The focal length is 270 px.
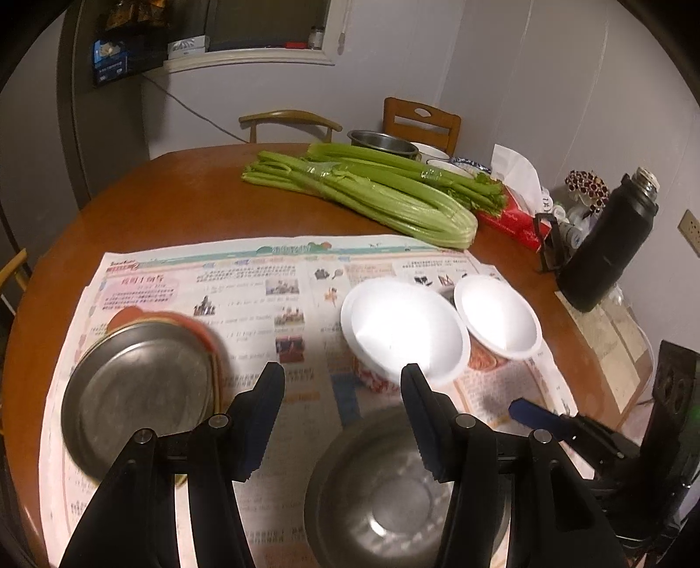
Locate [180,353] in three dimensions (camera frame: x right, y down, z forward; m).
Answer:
(-0.127, 0.042, 0.177)

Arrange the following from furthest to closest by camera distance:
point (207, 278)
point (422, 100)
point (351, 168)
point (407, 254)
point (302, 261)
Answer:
point (422, 100) > point (351, 168) > point (407, 254) > point (302, 261) > point (207, 278)

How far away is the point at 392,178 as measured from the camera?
0.37 meters

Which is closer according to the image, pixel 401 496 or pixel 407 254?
pixel 401 496

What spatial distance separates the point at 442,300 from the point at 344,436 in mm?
146

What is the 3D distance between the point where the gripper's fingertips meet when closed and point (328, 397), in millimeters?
87

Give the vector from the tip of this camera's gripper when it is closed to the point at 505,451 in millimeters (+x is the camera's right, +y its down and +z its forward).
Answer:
(50, 12, -68)

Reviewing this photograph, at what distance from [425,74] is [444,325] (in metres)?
1.48

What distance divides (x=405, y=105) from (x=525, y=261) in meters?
0.98

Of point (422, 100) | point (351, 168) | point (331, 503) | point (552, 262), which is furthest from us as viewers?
point (422, 100)

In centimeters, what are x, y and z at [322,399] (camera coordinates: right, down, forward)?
(-1.8, 8.0, 20.3)

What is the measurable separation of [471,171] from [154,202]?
27.49 inches

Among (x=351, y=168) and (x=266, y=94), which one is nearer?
(x=351, y=168)

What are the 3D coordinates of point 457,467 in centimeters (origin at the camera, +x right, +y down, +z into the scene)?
(3.2, 4.9, 6.2)

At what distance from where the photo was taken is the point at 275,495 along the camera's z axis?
0.15 meters

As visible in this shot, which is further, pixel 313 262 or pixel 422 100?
pixel 422 100

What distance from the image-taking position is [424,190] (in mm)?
356

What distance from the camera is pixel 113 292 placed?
0.742 ft

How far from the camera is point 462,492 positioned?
48 mm

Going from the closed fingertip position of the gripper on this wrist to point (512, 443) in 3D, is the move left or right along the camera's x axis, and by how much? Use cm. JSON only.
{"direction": "right", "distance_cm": 5.4}

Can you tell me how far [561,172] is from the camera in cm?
63.6

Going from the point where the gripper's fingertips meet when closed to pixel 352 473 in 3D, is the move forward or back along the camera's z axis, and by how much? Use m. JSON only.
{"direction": "forward", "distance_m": 0.031}

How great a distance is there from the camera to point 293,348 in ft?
0.76

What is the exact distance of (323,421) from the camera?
7.51 inches

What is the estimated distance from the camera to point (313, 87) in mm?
984

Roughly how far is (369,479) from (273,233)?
0.976 ft

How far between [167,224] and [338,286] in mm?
269
